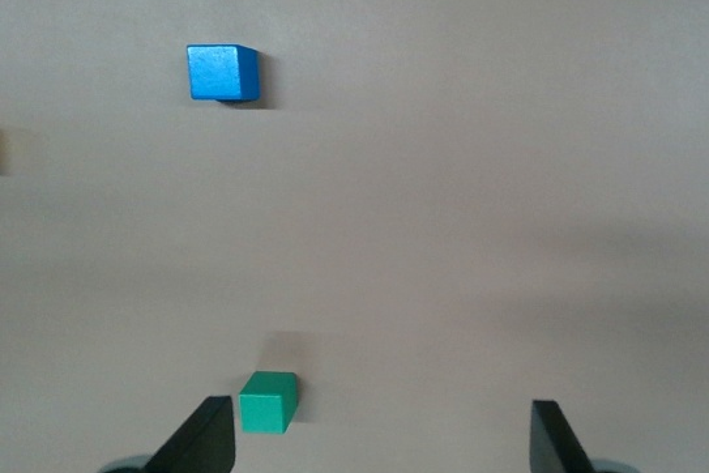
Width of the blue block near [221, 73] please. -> 0.068 m
